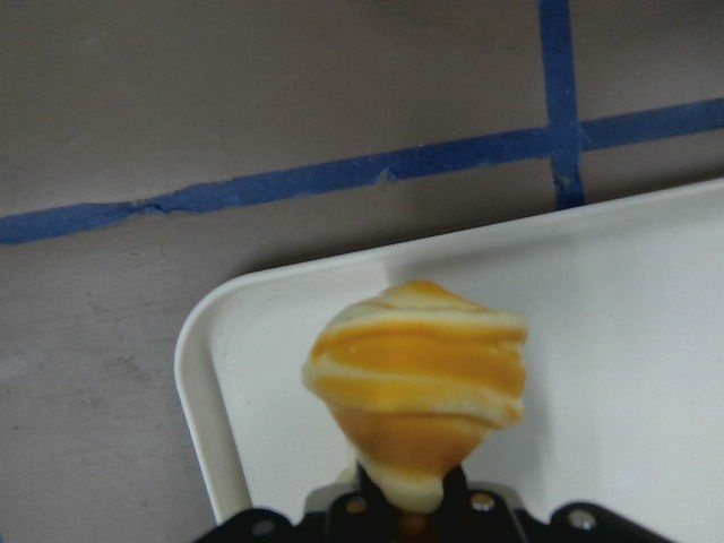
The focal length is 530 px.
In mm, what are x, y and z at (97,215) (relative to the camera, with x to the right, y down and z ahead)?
(-92, -19, 182)

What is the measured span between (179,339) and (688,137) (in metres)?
0.185

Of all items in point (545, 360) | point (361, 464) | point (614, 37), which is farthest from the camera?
point (545, 360)

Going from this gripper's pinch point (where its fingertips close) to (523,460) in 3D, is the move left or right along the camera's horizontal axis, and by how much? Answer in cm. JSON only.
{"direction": "right", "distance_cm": 4.8}

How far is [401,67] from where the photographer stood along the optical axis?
0.566 ft

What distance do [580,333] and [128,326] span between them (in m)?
0.163

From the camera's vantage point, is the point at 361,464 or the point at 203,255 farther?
the point at 203,255

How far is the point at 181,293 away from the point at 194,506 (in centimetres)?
8.5

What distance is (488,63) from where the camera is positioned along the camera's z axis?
172mm

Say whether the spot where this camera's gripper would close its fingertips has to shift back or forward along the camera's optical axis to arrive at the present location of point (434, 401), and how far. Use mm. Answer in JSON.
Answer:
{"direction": "back", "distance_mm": 42}

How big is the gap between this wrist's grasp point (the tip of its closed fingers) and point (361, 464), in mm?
31

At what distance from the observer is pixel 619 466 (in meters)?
0.199

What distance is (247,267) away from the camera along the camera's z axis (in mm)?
186

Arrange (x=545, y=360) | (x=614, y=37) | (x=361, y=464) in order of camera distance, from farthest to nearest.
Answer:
(x=545, y=360)
(x=614, y=37)
(x=361, y=464)

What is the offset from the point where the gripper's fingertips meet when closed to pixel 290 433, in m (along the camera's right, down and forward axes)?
(-0.039, 0.003, 0.036)

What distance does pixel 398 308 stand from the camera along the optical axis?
12.7 centimetres

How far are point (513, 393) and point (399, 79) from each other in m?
0.107

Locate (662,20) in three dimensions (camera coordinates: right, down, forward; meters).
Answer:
(0.097, -0.081, 0.170)

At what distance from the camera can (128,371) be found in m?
0.193

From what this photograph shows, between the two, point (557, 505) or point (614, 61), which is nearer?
point (614, 61)

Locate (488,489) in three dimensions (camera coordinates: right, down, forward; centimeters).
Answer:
(2.8, 5.0, 12.1)

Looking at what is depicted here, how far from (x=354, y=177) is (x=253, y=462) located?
0.369 feet

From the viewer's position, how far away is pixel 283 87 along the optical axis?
17.4 centimetres

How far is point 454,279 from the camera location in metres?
0.185

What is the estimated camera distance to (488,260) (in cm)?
18.4

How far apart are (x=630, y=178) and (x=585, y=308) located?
4.7 centimetres
